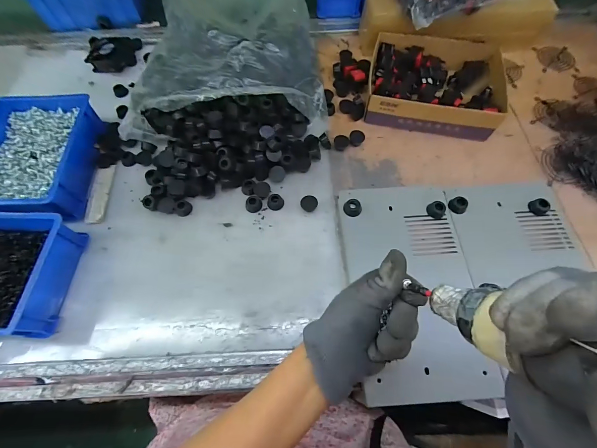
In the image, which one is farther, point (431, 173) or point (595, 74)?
point (595, 74)

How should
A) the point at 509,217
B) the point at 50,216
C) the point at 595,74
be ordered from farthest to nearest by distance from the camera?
the point at 595,74, the point at 509,217, the point at 50,216

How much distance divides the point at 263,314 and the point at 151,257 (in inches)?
7.13

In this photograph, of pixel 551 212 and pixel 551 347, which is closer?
pixel 551 347

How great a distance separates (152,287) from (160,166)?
18.1cm

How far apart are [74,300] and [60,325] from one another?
3.3 cm

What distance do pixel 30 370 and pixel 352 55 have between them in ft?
2.247

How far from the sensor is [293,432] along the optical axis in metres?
0.249

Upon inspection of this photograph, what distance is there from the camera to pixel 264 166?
456 mm

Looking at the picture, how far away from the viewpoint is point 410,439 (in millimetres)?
726

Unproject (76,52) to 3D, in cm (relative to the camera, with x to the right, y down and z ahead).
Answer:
(-43.8, -33.8, 58.8)

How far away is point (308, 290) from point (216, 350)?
0.442 ft

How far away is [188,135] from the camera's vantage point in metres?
0.449

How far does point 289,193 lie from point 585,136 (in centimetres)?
48.3

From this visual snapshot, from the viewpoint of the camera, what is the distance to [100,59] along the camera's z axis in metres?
0.554

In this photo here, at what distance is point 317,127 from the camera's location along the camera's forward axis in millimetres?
493

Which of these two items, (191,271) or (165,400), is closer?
(191,271)

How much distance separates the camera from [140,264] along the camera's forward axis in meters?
0.420

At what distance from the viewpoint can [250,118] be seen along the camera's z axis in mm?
460

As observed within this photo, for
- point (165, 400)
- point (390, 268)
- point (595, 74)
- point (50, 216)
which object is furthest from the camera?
point (595, 74)

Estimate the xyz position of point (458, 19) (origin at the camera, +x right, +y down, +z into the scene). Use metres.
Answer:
(0.272, -0.346, 0.507)

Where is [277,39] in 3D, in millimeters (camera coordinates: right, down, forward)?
(-33, -293, 474)

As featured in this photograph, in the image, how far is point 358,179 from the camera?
0.464 m
